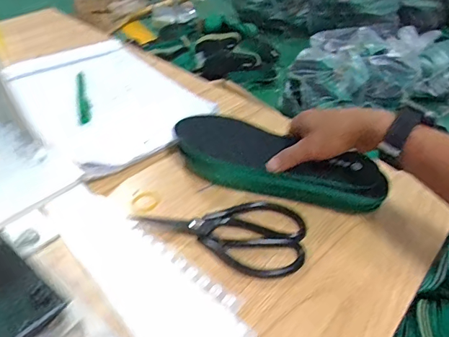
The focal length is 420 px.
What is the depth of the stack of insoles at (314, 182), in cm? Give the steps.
Opposite edges: (176, 138), (389, 191)
True size ≈ 26.7 cm
Size in the image = √((389 - 176)² + (191 - 138)²) = 219 px
Depth = focal length · true size / size in the image = 420 · 26.7 / 219 = 51.2 cm
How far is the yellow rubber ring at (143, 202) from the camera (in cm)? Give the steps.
Opposite edges: (131, 201), (159, 201)
True size ≈ 3.2 cm
Size in the image = 159 - 131 = 28 px
Depth = focal length · true size / size in the image = 420 · 3.2 / 28 = 48.0 cm
